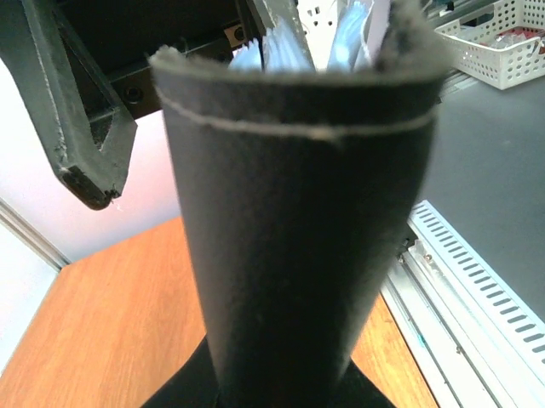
**In this picture, how far from the camera is the surface at (498, 179)?
1) 725 mm 2) 492 mm 3) 334 mm**
2

**Does the surface at (137, 377) appear closer to the camera than the surface at (194, 35) in this picture?
1) Yes 2) No**
2

**The surface at (497, 279) vs the surface at (100, 85): is the first one nearer the camera?
1) No 2) Yes**
1

**distance from camera to the surface at (115, 36)?
1) 64 mm 2) 127 mm**
2

**What distance is the surface at (500, 332) from the camera at?
1) 1540 mm 2) 339 mm 3) 562 mm 4) 930 mm**
2

**how far apart the surface at (498, 179) and the surface at (100, 85)
1) 1027 mm 2) 293 mm 3) 1923 mm 4) 549 mm**
4

**how far is the surface at (497, 279) from the surface at (194, 35) in real life
1) 238 mm 2) 413 mm 3) 137 mm 4) 718 mm**
2

